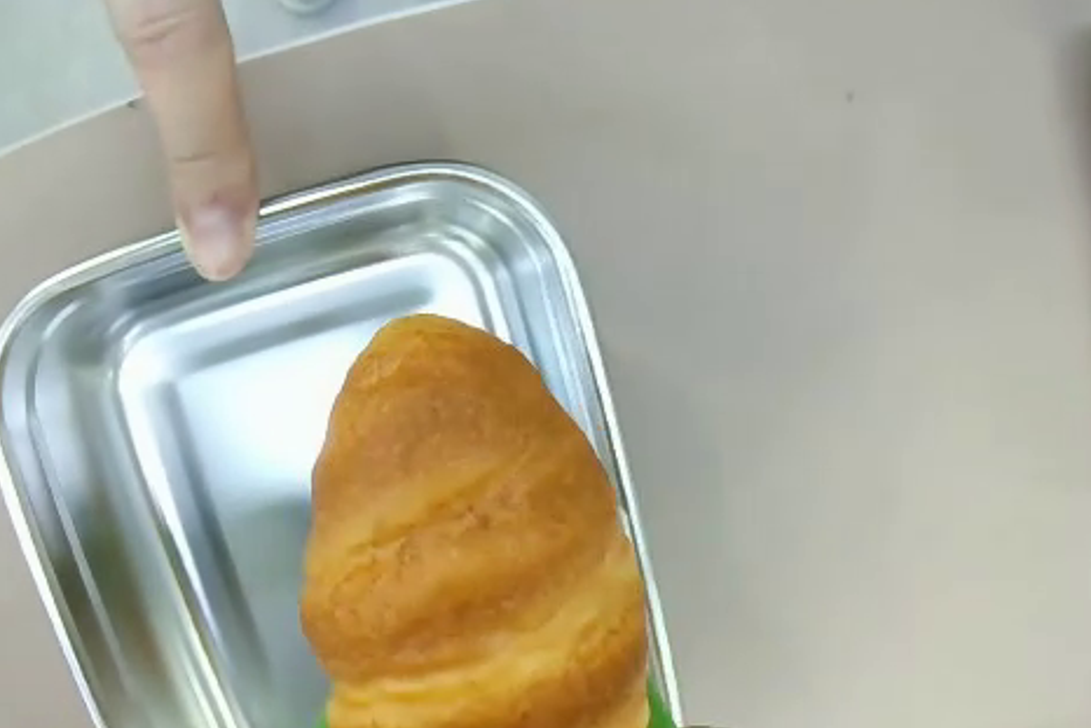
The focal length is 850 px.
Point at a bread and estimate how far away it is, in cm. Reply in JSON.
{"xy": [471, 584], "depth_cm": 10.2}
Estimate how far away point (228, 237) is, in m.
0.15
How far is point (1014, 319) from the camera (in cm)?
22.1
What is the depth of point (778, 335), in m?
0.22
